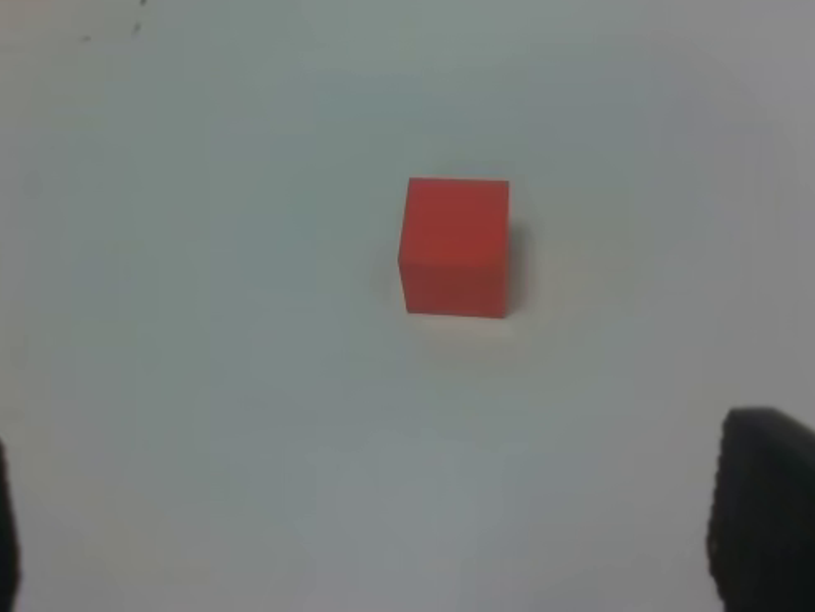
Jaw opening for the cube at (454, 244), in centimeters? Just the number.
4.0
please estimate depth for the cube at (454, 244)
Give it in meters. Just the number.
0.372
